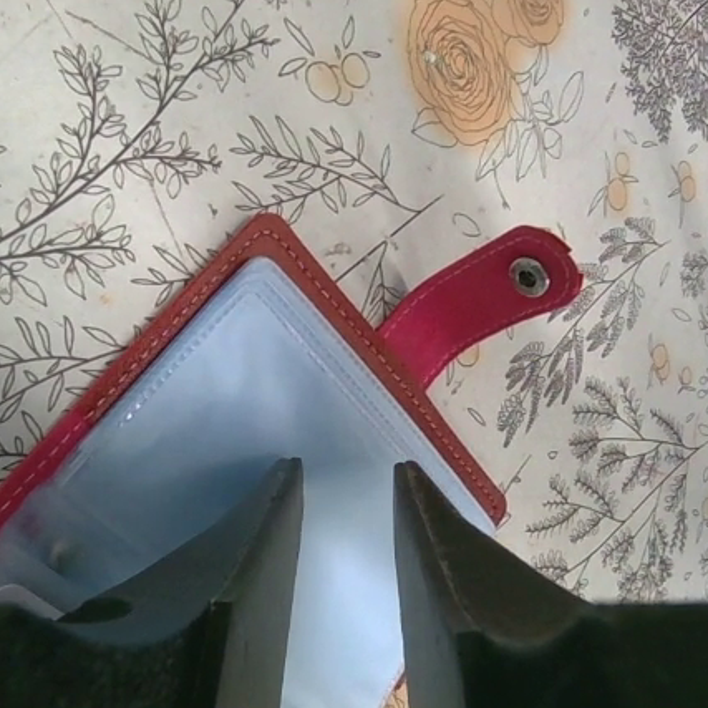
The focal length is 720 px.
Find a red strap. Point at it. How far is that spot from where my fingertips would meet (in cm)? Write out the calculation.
Where the fingertips would meet: at (348, 472), depth ≈ 14.9 cm
Red strap: at (476, 299), depth ≈ 17.2 cm
Ahead = object depth − fingertip depth = 17.2 − 14.9 = 2.3 cm
Right of the fingertips ≈ 3.1 cm
Down from the fingertips ≈ -3.9 cm
Straight-line distance = √(ahead² + right² + down²) = √(2.3² + 3.1² + (-3.9)²) = 5.5 cm
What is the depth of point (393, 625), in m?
0.172
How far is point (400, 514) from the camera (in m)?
0.124
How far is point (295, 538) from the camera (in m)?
0.134
